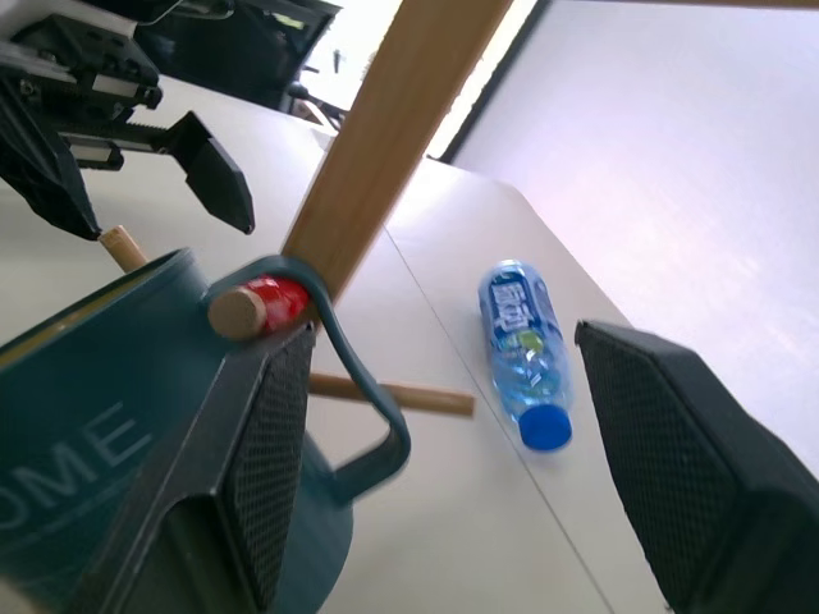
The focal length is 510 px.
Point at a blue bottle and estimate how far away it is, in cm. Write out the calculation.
Position in the image: (526, 348)
Edges: (490, 363), (565, 349)
Apparent span = √((565 − 490)² + (363 − 349)²) = 76 px
Actual span ≈ 6.4 cm
Distance = focal length × actual span ÷ apparent span = 510 × 6.4 ÷ 76 = 42.9 cm
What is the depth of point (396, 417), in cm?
14.2
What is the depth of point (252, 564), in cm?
6.4
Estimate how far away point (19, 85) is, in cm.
17.7
